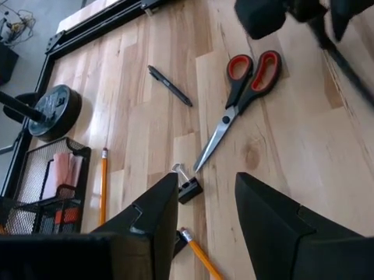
Input: Please give the three-axis offset from the jaws to the small black clip seen at 188,189.
Output: About 1.1 cm left, 10.9 cm down and 18.1 cm forward.
